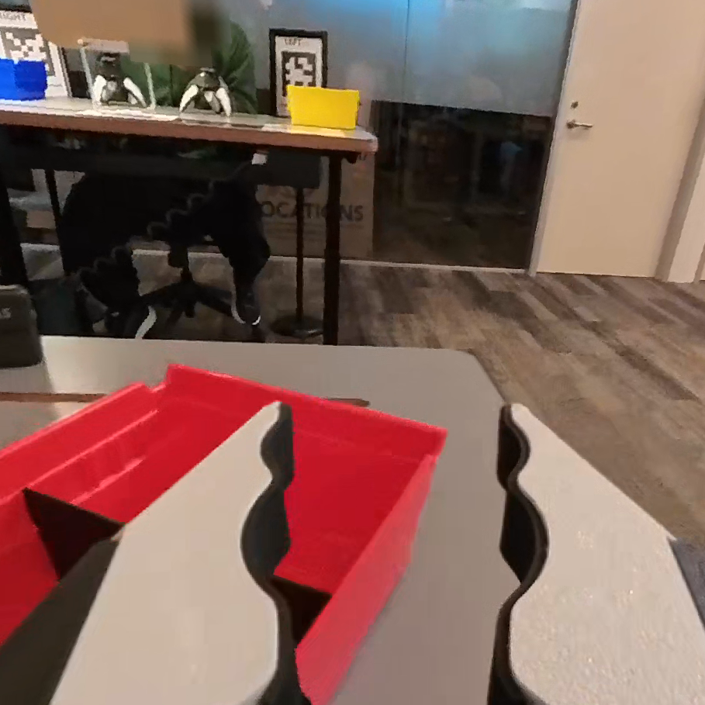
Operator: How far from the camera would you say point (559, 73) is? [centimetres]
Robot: 395 centimetres
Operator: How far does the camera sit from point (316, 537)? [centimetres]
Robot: 44 centimetres
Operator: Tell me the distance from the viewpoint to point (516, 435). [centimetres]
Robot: 12 centimetres
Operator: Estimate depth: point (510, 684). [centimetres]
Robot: 6 centimetres
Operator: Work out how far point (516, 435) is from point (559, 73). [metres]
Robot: 4.32 metres
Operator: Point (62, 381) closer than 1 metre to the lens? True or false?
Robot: True
